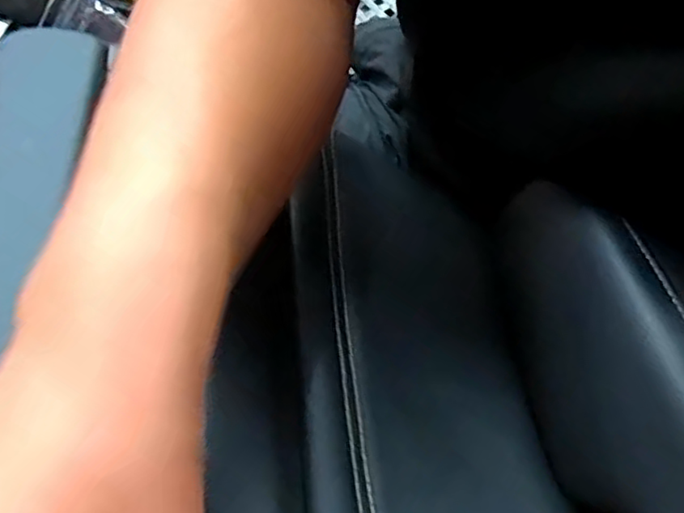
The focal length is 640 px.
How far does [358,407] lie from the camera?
0.945 ft

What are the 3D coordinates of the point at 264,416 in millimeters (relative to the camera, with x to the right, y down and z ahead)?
(-29, 63, 261)

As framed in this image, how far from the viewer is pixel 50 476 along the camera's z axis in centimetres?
15.7

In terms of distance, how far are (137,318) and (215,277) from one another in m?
0.03

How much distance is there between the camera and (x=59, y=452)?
15.9 centimetres

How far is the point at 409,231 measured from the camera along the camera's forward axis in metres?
0.36

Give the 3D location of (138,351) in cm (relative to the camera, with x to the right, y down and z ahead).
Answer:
(-5.2, 2.4, 17.3)

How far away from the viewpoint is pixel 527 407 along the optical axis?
31.1 cm

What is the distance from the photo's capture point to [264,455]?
25.3 cm

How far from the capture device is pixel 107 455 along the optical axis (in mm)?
162

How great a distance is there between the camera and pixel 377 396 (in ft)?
0.97

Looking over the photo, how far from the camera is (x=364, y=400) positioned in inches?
11.47

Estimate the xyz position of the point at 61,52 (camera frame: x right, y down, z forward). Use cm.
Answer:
(-16.3, -12.1, 38.9)
